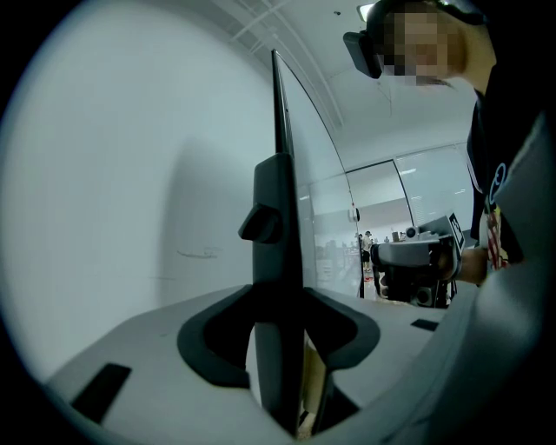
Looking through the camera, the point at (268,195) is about 10cm away.
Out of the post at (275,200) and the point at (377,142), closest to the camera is the post at (275,200).
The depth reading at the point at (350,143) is 184cm.
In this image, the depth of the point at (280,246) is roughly 9cm.
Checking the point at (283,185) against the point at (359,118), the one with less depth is the point at (283,185).
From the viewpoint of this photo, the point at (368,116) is 160cm away.
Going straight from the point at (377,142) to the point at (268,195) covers 249cm.
